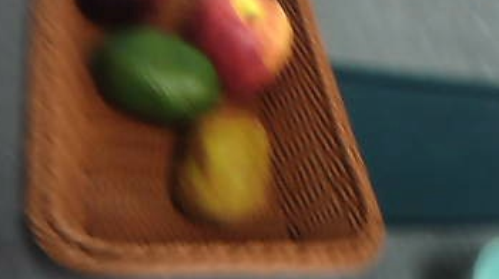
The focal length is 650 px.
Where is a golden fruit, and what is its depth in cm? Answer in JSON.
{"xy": [225, 164], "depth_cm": 36.7}
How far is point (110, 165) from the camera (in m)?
0.395
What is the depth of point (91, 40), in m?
0.448
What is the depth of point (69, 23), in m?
0.412
